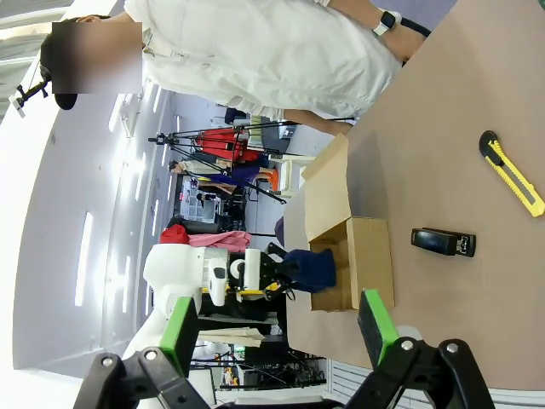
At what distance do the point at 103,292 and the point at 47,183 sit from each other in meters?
2.183

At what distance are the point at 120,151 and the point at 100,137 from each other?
0.937m

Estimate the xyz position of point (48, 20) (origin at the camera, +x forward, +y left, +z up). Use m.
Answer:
(1.935, 2.116, 1.799)

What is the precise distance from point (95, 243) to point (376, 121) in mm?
3852

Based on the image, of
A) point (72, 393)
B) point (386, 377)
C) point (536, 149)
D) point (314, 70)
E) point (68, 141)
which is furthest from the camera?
point (68, 141)

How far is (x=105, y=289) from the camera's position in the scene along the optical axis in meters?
3.858

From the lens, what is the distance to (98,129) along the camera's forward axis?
324.6 centimetres

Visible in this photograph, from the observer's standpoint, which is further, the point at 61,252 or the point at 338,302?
the point at 61,252

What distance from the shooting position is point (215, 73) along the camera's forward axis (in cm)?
68.1

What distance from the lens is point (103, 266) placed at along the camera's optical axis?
12.521 ft

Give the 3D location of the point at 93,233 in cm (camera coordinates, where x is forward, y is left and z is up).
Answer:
(342.7, 225.8, -28.2)

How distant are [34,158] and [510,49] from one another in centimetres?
273.9

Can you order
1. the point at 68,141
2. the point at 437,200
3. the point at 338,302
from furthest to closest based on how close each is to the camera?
the point at 68,141, the point at 338,302, the point at 437,200

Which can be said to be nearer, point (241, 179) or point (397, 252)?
point (397, 252)

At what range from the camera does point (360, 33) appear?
1.985ft

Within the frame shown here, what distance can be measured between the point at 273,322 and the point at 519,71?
211.6 centimetres

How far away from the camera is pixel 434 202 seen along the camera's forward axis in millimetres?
472

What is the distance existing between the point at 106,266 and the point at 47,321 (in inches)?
73.62

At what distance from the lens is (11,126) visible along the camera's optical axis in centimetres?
156.4

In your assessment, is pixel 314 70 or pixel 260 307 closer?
pixel 314 70

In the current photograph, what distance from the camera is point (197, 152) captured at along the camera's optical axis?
432.2 cm

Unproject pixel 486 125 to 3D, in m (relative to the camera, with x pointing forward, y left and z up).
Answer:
(0.358, -0.308, 0.123)

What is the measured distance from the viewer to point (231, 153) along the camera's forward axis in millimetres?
4142
